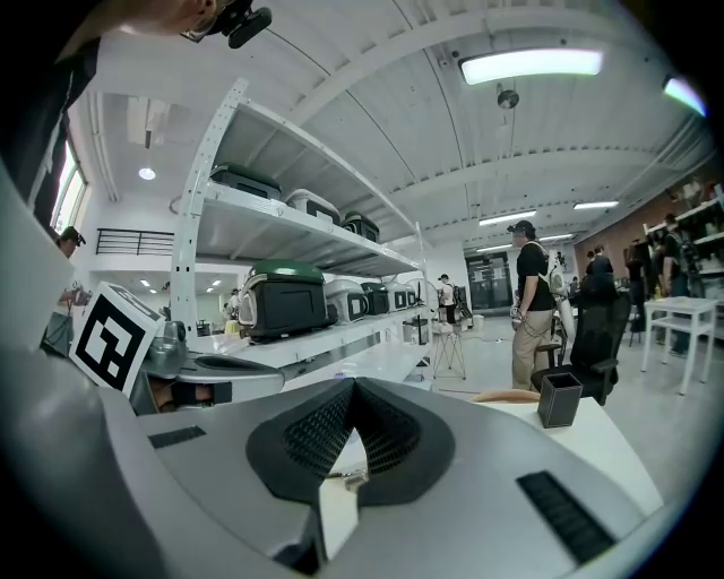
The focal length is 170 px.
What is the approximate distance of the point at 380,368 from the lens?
1200mm

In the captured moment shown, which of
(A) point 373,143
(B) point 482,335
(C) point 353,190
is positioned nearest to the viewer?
(C) point 353,190

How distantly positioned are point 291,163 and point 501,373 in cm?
291.8

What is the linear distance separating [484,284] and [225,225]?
17.677ft

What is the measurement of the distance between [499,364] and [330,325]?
257.0cm

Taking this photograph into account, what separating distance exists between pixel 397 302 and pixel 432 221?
3.120m

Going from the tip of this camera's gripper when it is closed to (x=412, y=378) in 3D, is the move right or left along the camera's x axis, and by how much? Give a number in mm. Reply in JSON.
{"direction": "right", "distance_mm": 592}

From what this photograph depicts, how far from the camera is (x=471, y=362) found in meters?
2.208

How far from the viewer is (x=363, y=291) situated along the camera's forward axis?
105.9 cm

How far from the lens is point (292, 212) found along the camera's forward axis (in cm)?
49.2

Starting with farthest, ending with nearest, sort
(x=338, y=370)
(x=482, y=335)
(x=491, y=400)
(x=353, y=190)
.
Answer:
(x=482, y=335) → (x=338, y=370) → (x=353, y=190) → (x=491, y=400)

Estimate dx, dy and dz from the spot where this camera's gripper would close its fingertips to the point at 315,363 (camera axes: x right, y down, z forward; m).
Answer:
(-0.646, 1.024, 2.312)

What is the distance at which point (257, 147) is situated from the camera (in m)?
0.552

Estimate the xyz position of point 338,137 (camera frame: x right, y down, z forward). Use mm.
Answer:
(-205, -1602, 1410)

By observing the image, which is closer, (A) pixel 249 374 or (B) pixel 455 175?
(A) pixel 249 374

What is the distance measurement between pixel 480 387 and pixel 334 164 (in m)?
2.444

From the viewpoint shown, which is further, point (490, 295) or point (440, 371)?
point (490, 295)

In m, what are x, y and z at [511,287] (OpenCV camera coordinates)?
(4.105, -0.111, 3.683)

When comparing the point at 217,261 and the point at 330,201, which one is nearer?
the point at 217,261

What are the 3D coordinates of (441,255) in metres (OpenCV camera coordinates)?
(2.351, -1.046, 4.502)

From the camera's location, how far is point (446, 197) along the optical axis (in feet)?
8.550

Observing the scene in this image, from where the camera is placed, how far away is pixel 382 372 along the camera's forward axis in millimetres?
1118

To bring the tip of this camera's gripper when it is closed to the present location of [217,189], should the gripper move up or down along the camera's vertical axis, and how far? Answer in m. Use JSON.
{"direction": "up", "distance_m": 0.303}

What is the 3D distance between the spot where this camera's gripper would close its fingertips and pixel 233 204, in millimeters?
475

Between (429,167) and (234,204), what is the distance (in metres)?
2.518

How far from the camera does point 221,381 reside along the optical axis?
0.361 ft

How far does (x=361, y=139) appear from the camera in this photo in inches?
57.69
